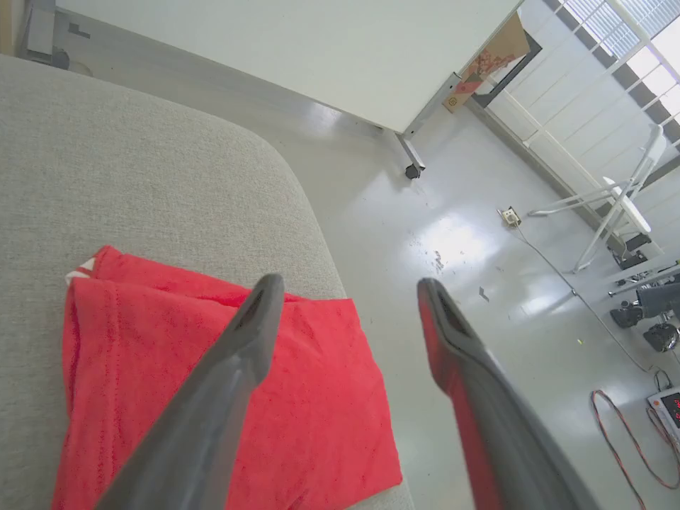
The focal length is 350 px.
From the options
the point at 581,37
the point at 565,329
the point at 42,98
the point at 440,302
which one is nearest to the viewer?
the point at 440,302

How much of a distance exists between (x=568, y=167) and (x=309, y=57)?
2.882 metres

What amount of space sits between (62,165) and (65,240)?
0.063m

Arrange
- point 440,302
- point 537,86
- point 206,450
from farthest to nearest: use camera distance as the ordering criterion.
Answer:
point 537,86, point 440,302, point 206,450

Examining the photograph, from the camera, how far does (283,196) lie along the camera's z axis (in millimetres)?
358

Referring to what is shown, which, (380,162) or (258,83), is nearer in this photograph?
(258,83)

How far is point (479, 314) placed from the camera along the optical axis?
122.0 centimetres

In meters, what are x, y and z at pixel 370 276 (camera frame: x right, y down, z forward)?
(0.089, 0.062, 1.002)

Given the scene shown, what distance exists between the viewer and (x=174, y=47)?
0.868 m

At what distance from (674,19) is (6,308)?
3.730 meters

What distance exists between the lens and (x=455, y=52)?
1.150 m

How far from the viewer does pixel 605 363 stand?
1.605 m

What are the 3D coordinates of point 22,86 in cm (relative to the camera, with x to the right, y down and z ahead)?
(-23.6, -12.6, 24.7)

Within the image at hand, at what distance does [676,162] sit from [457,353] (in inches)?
153.22

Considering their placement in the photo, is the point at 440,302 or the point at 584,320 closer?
the point at 440,302

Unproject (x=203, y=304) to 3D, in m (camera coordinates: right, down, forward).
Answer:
(-0.079, 0.029, 0.203)

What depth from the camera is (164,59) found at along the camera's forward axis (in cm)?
97.1

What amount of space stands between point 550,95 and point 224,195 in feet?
11.205

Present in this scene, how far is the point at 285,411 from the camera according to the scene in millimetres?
211

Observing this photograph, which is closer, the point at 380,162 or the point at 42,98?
the point at 42,98

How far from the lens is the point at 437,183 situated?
1.600 m

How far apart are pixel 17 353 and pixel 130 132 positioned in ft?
0.631

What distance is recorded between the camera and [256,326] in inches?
3.45
